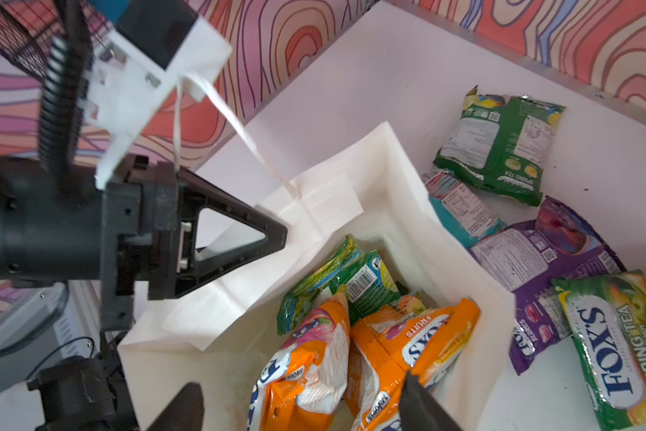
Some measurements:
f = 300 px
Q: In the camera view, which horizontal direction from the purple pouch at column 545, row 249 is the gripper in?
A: left
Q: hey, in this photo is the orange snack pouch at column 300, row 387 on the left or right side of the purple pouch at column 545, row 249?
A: left
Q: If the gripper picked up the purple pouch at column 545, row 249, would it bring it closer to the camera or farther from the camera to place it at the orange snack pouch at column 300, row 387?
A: closer
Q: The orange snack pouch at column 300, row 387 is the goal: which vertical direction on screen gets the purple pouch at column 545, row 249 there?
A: down
